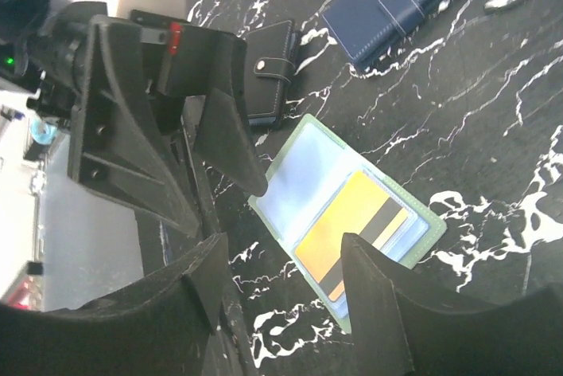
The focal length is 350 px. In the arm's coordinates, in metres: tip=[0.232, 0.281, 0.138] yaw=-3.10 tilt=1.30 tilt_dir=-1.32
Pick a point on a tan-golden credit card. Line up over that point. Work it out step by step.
Tan-golden credit card: pixel (363, 213)
Spot straight below the gripper: (391, 268)
Gap right in the image ≈ -0.012 m
Gap up in the image ≈ 0.041 m
Image right, in the arm's axes = (cos(yaw), sin(yaw)) = (cos(-3.10), sin(-3.10)) = (-0.999, -0.042)
Image up, in the arm's axes = (-sin(yaw), cos(yaw)) = (0.042, -0.999)
Move = gap right × image right + gap up × image up = -0.012 × (-0.999, -0.042) + 0.041 × (0.042, -0.999) = (0.014, -0.040) m
Target = tip + move = (0.232, 0.281) + (0.014, -0.040) = (0.246, 0.241) m
Distance to move = √(0.014² + (-0.040)²) = 0.042 m
Already lined up (within 0.02 m)? 0.042 ≥ 0.02, so no
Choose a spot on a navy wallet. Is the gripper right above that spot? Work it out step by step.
Navy wallet: pixel (368, 23)
Spot straight below the gripper: (391, 268)
Gap right in the image ≈ 0.017 m (measured in the arm's xy plane; from this camera angle, the point appears left of the landing spot)
Gap up in the image ≈ 0.186 m
Image right, in the arm's axes = (cos(yaw), sin(yaw)) = (cos(-3.10), sin(-3.10)) = (-0.999, -0.042)
Image up, in the arm's axes = (-sin(yaw), cos(yaw)) = (0.042, -0.999)
Move = gap right × image right + gap up × image up = 0.017 × (-0.999, -0.042) + 0.186 × (0.042, -0.999) = (-0.009, -0.187) m
Target = tip + move = (0.232, 0.281) + (-0.009, -0.187) = (0.223, 0.094) m
Distance to move = √((-0.009)² + (-0.187)²) = 0.187 m
Lined up (within 0.02 m)? 0.187 ≥ 0.02, so no
